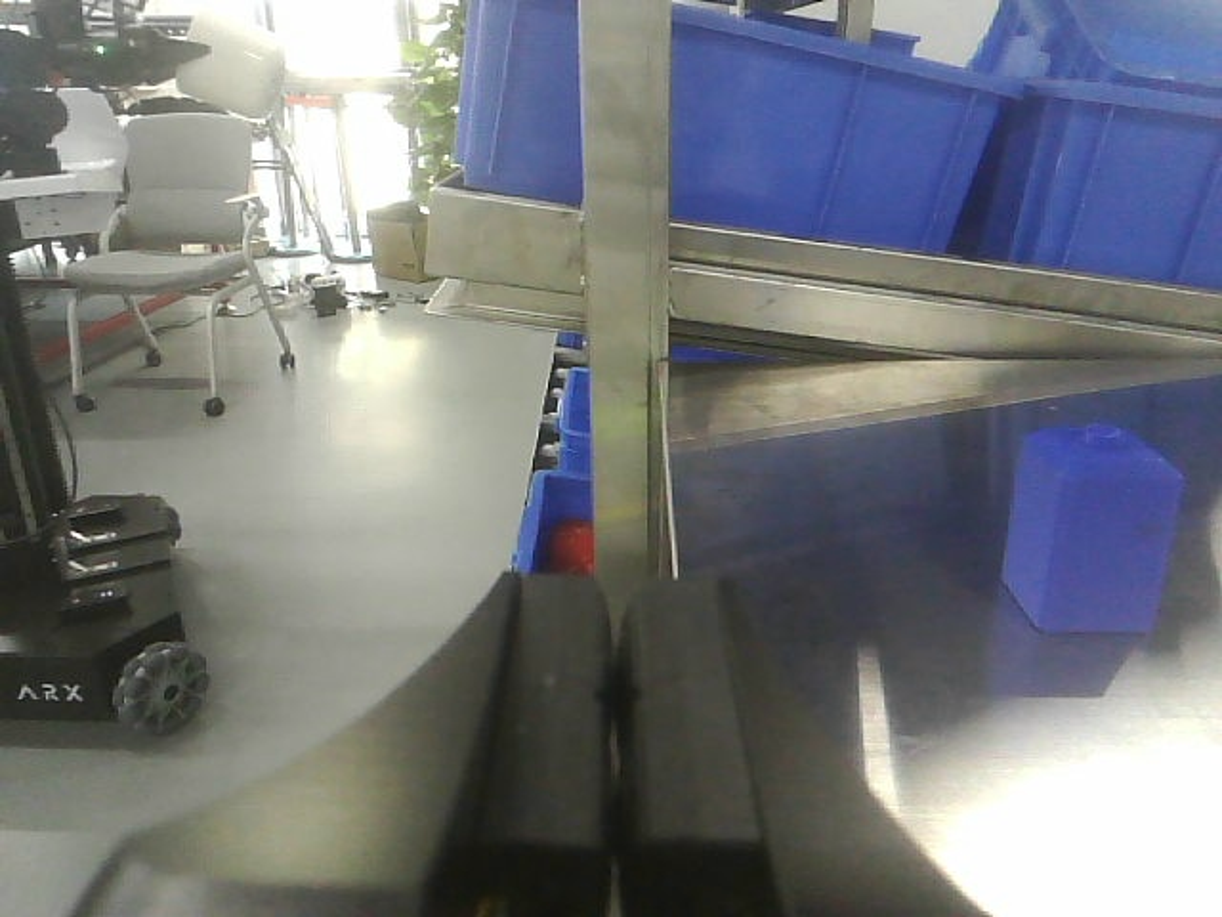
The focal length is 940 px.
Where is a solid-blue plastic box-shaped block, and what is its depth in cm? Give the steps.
Location: (1096, 495)
Edges: (1074, 632), (1108, 426)
Size in the image = √((1108 - 1074)² + (632 - 426)²) = 209 px
Physical size ≈ 8.1 cm
Depth = focal length · physical size / size in the image = 940 · 8.1 / 209 = 36.4 cm
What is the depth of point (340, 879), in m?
0.056
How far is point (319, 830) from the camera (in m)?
0.062
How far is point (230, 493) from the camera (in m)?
1.986
